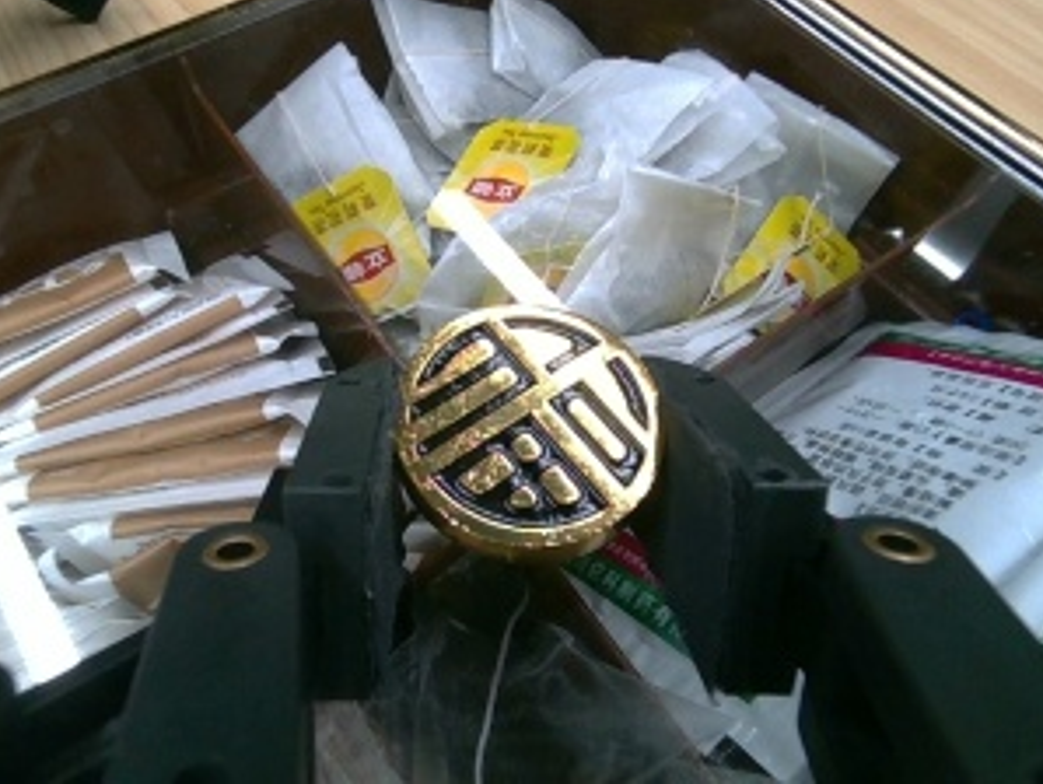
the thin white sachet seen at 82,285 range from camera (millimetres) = 155
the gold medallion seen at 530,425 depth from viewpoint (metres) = 0.09
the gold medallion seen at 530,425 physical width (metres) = 0.03
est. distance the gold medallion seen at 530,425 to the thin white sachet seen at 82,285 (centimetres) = 11
